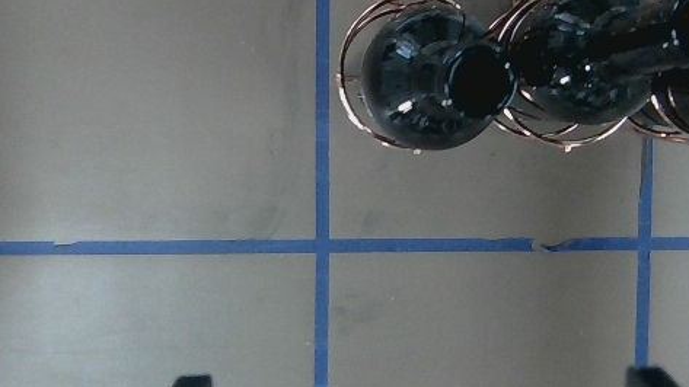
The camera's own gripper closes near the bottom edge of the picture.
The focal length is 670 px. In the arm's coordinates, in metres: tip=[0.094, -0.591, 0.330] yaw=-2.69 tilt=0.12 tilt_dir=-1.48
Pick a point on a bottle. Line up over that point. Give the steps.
Bottle: at (592, 48)
Spot straight below the gripper: (363, 225)
Offset right in the image: about 0.099 m
Offset up in the image: about 0.100 m
Image right, in the arm's axes = (cos(yaw), sin(yaw)) = (cos(-2.69), sin(-2.69)) = (-0.900, -0.436)
Image up, in the arm's axes = (-sin(yaw), cos(yaw)) = (0.436, -0.900)
Move = offset right * image right + offset up * image up = 0.099 * (-0.900, -0.436) + 0.100 * (0.436, -0.900) = (-0.046, -0.133) m
New position = tip + move = (0.094, -0.591) + (-0.046, -0.133) = (0.048, -0.724) m
Distance to move = sqrt((-0.046)^2 + (-0.133)^2) = 0.141 m
Already lined up (within 0.02 m)? 0.141 >= 0.02, so no
